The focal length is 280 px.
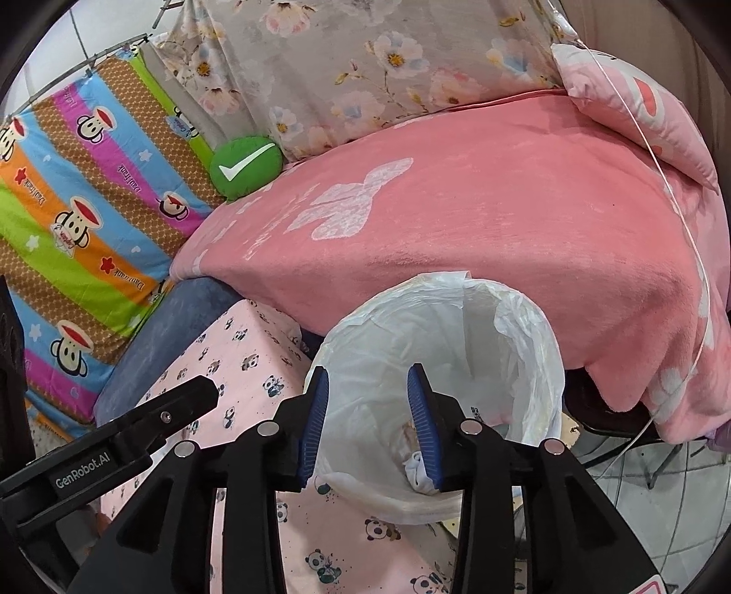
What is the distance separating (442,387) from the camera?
430mm

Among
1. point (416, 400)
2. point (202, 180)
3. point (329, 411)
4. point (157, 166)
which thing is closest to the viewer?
point (416, 400)

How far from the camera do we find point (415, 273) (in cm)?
35.6

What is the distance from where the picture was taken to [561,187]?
0.919 feet

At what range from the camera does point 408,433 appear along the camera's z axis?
0.40m

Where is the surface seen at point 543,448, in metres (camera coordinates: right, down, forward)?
(0.054, 0.043, 0.066)

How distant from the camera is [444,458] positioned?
0.237ft

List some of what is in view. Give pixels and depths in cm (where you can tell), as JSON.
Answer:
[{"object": "white cloth", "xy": [415, 466], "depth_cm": 34.9}, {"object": "striped monkey-print fabric", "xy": [77, 192]}]

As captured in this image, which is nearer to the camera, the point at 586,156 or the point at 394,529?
the point at 394,529

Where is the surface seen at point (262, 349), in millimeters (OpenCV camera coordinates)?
(-156, 63, 400)

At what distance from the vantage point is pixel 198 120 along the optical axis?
929mm

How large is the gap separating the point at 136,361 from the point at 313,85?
111.9 centimetres

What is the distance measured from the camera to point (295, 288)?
52.9 centimetres

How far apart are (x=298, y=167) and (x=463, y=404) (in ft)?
3.45

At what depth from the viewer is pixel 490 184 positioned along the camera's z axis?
0.35m

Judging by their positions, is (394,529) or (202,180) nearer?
(394,529)

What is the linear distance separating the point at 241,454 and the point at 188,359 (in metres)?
0.54

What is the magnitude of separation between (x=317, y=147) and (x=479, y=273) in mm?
1039
